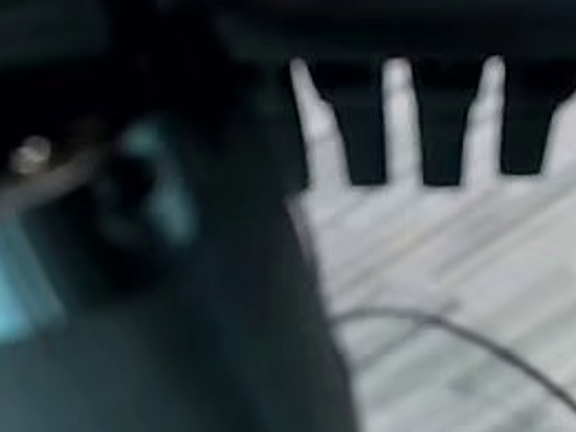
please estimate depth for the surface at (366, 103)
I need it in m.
roughly 0.110 m
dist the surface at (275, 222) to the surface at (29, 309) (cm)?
roughly 2.5 cm
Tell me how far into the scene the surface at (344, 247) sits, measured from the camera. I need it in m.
roughly 0.627 m
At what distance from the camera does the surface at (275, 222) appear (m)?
roughly 0.076 m
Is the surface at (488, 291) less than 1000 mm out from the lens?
yes
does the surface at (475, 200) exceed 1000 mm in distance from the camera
no
